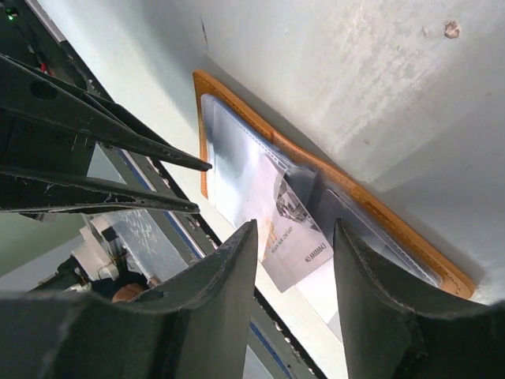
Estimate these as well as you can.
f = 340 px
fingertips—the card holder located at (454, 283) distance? About 0.066 m from the card holder located at (454, 283).
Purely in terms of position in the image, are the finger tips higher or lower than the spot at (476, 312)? In the image, the finger tips appear higher than the spot at (476, 312).
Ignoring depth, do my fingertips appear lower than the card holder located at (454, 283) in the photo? No.
